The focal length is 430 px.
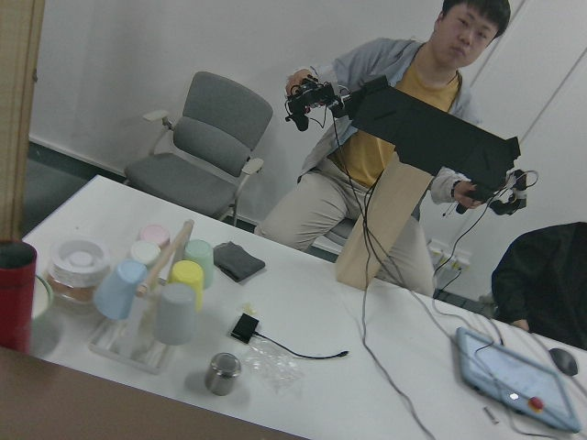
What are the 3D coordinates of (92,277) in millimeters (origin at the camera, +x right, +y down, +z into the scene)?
(-388, 106, 821)

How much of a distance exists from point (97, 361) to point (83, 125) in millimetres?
1843

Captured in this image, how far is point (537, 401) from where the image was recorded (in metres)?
1.163

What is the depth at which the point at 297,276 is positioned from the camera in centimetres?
123.1

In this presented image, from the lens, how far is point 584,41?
6.838ft

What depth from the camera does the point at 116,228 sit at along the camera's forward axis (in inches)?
41.58

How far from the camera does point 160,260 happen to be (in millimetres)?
773

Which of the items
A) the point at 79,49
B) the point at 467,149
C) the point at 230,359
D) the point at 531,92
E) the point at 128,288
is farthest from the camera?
the point at 531,92

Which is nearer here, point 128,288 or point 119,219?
point 128,288

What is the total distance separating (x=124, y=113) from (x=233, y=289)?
61.04 inches

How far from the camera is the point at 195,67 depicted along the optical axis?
2083 mm

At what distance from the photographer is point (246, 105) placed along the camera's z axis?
6.818 ft

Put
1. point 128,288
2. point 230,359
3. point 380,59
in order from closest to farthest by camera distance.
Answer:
1. point 128,288
2. point 230,359
3. point 380,59

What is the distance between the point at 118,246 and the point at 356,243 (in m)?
0.625

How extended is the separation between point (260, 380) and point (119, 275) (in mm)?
362

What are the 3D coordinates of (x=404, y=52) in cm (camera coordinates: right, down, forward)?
(37.2, -57.5, 144.4)

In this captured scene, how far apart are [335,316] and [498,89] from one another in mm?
1707

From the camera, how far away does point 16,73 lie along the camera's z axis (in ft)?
3.879

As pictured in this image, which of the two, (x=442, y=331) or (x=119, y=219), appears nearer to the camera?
(x=119, y=219)

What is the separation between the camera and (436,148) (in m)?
0.981

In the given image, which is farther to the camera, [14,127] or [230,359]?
[14,127]

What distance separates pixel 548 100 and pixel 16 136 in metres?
2.392

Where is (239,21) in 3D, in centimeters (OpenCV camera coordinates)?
(-25.0, -93.0, 197.0)
